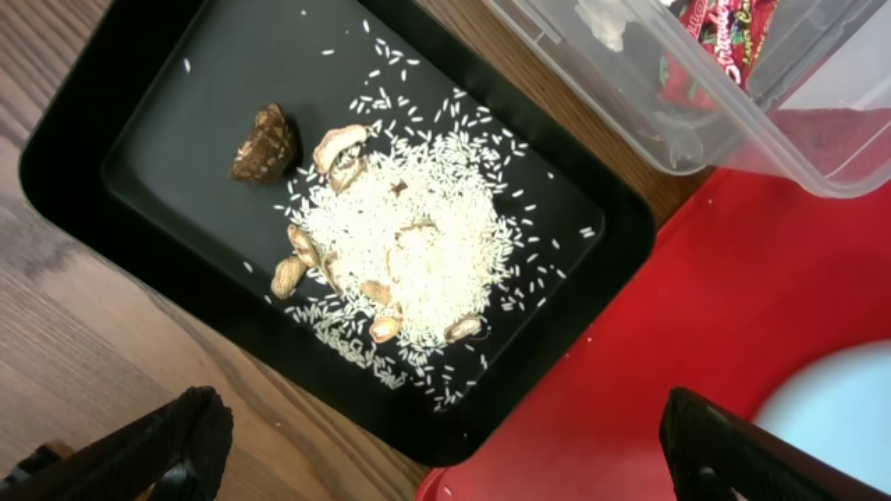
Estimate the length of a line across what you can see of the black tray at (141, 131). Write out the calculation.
Real size ≈ 27.4 cm
Opposite edges: (100, 24), (575, 338)
Size in the image = √((575 - 100)² + (338 - 24)²) = 569 px
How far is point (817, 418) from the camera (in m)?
0.30
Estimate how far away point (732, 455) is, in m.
0.07
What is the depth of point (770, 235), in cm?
27.1
